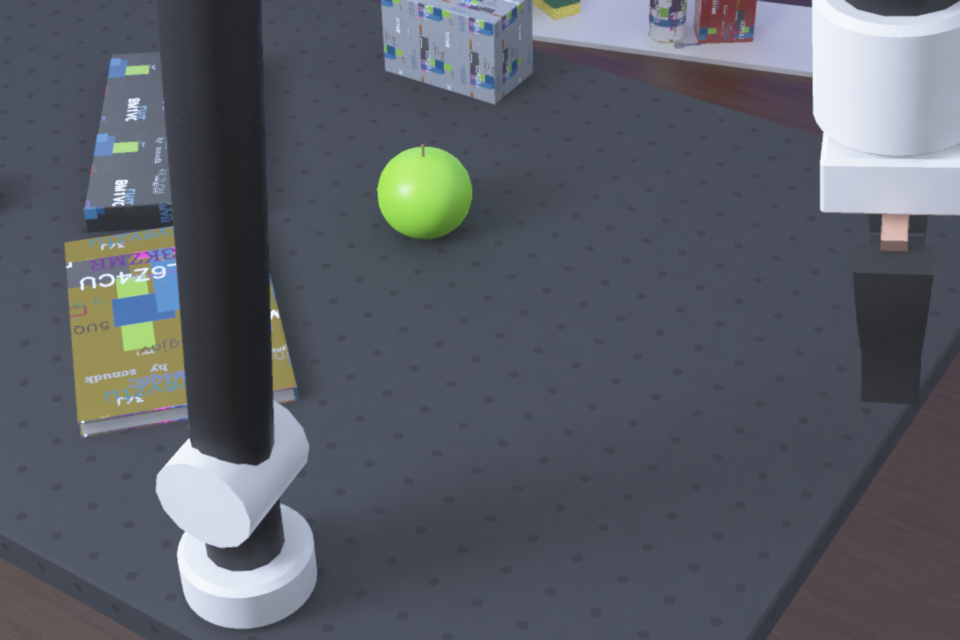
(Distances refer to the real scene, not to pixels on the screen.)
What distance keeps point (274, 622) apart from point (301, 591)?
2.4cm

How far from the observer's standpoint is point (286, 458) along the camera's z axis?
0.95m

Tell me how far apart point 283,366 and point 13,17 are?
2.120 feet

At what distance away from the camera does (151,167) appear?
1350 mm

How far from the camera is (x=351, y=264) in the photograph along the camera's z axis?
1279mm

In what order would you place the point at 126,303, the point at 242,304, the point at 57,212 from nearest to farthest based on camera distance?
1. the point at 242,304
2. the point at 126,303
3. the point at 57,212

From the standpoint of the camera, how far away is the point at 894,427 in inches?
44.18

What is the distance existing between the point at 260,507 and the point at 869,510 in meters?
1.25

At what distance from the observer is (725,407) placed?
1.14 meters

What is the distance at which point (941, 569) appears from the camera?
194.1 cm

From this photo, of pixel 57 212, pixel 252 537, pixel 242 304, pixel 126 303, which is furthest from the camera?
pixel 57 212

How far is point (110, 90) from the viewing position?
1.45m

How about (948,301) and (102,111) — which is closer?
(948,301)

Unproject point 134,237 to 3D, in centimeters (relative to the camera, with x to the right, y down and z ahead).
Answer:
(-27.3, -6.5, 129.0)

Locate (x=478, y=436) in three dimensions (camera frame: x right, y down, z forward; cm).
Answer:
(-0.1, 8.0, 112.0)

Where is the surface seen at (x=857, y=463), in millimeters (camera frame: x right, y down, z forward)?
(252, 96, 1092)

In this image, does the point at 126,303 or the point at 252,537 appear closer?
the point at 252,537

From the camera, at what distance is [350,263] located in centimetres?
128.0

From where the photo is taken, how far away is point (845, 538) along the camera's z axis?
1983 millimetres

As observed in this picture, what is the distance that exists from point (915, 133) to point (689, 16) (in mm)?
2480

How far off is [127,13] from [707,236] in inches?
26.01

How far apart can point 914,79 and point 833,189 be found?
2.23 inches

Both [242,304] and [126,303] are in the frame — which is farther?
[126,303]
